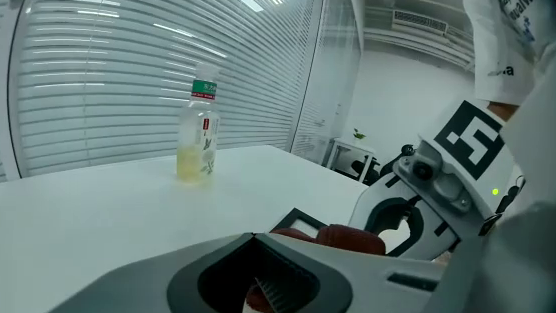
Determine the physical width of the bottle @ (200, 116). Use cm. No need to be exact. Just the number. 6
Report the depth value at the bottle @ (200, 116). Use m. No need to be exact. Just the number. 0.22
